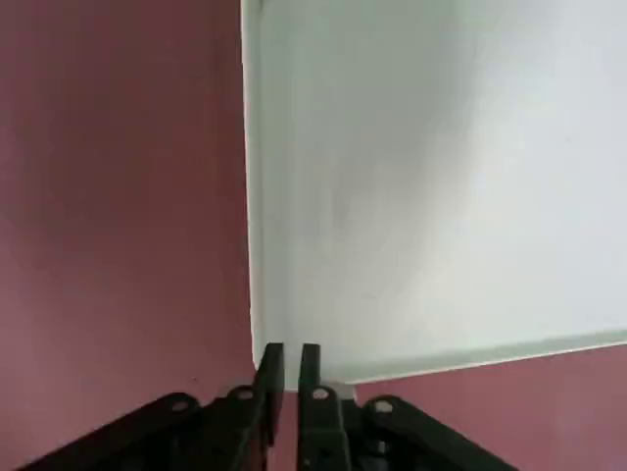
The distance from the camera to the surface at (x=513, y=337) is 31 centimeters.
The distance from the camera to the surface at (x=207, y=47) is 19 centimeters.
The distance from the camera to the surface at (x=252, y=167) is 21 centimeters.
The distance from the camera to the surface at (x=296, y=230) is 23 centimeters.
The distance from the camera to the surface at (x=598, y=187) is 27 centimeters.
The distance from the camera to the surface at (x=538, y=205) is 26 centimeters.
